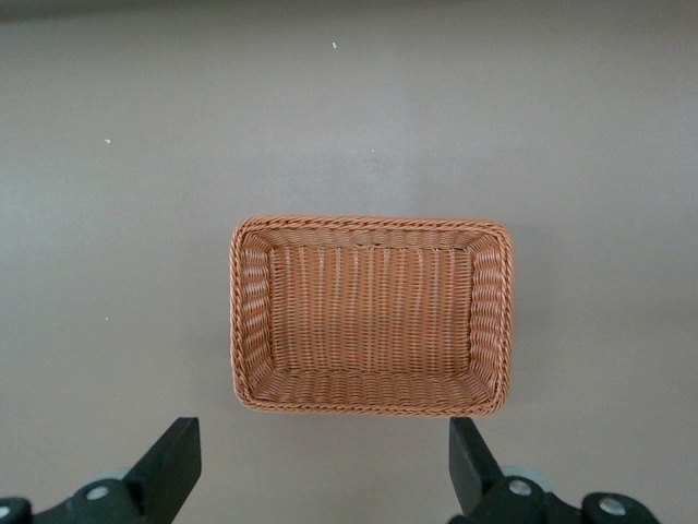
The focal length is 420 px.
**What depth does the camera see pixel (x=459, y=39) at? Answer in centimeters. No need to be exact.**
55 cm from the camera.

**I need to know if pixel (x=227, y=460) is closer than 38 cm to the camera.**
No.

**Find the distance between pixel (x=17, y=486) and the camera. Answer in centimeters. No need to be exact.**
About 60 cm.

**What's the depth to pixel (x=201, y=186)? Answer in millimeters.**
Approximately 570 mm.

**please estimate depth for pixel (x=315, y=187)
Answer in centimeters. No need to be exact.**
I'd estimate 57 cm.

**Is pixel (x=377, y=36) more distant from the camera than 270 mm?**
Yes.

